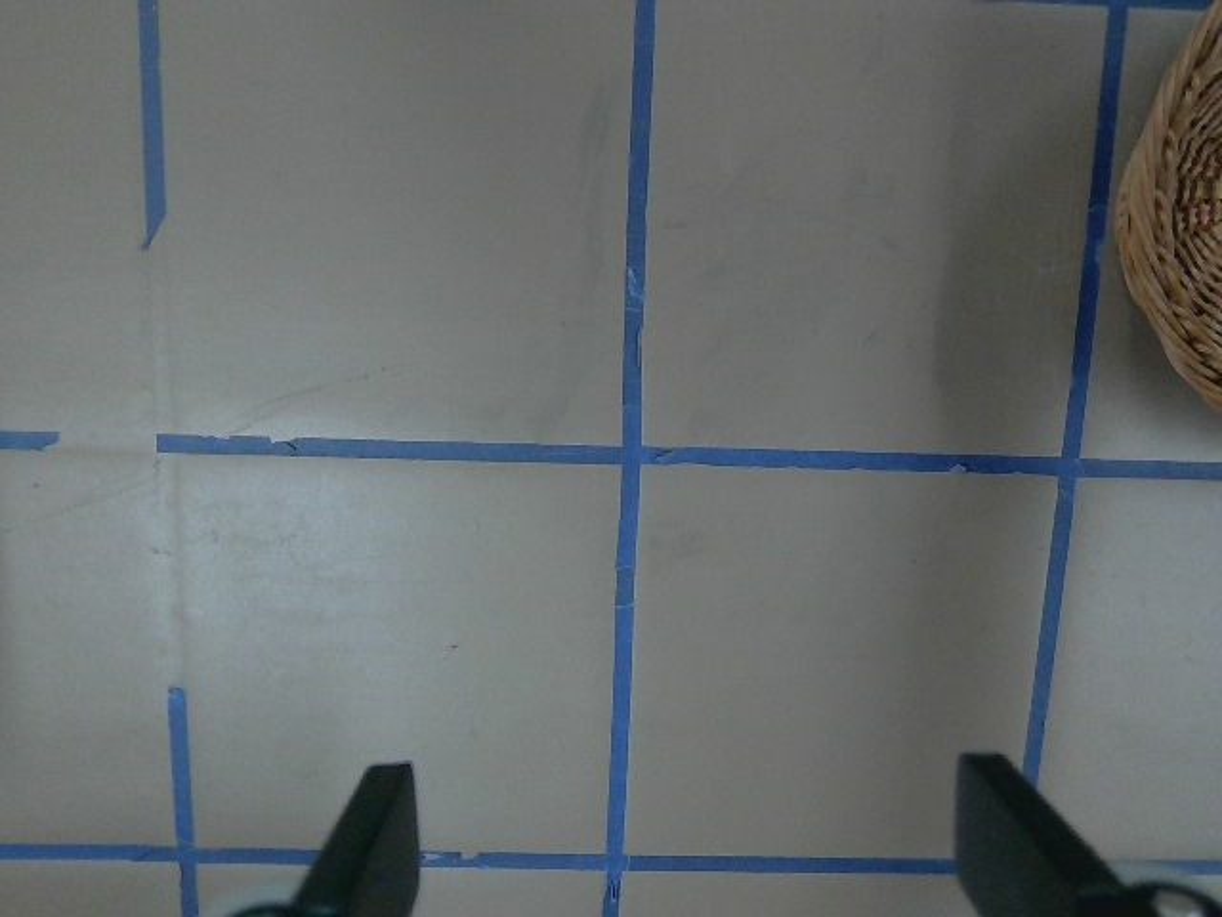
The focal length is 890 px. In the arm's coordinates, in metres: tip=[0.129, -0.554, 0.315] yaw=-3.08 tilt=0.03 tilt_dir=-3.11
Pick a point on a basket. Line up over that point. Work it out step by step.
Basket: pixel (1169, 201)
Going straight down, the gripper lands at: (626, 507)
Offset right in the picture ≈ 0.235 m
Offset up in the picture ≈ 0.139 m
Picture right, in the arm's axes = (cos(yaw), sin(yaw)) = (cos(-3.08), sin(-3.08)) = (-0.998, -0.062)
Picture up, in the arm's axes = (-sin(yaw), cos(yaw)) = (0.062, -0.998)
Move = offset right × picture right + offset up × picture up = 0.235 × (-0.998, -0.062) + 0.139 × (0.062, -0.998) = (-0.226, -0.153) m
Goal = tip + move = (0.129, -0.554) + (-0.226, -0.153) = (-0.097, -0.707) m
Length of the move = √((-0.226)² + (-0.153)²) = 0.273 m
Lined up already (within 0.02 m)? 0.273 ≥ 0.02, so no
